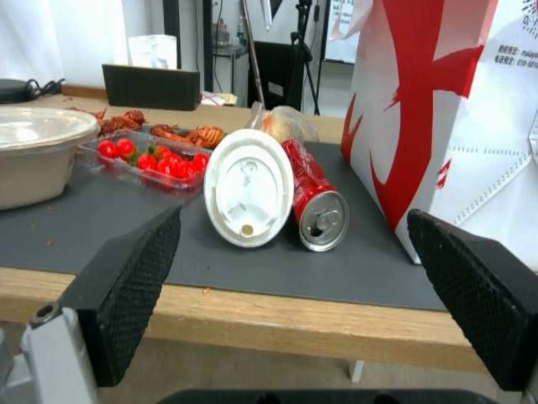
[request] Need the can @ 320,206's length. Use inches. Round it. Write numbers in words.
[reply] Five inches.
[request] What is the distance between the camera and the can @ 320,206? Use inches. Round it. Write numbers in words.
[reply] Eleven inches.
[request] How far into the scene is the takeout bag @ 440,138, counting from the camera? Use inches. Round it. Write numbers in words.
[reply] Ten inches.
